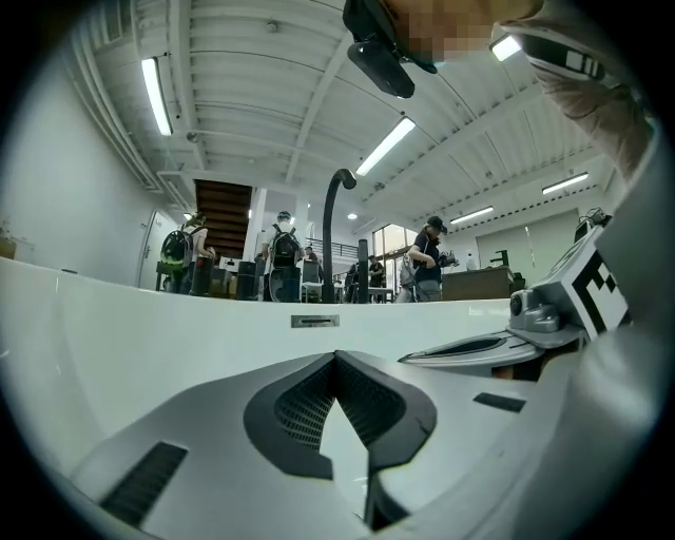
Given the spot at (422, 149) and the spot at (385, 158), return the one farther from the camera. spot at (385, 158)
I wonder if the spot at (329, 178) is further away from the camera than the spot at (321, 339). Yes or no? Yes.
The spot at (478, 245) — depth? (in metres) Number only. 4.4
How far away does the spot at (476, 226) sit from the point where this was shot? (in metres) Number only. 4.4
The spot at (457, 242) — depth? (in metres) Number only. 5.0
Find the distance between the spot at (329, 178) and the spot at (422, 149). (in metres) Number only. 1.8
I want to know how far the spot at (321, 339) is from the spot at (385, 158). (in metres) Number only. 3.1
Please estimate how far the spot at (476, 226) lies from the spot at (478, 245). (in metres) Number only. 0.7
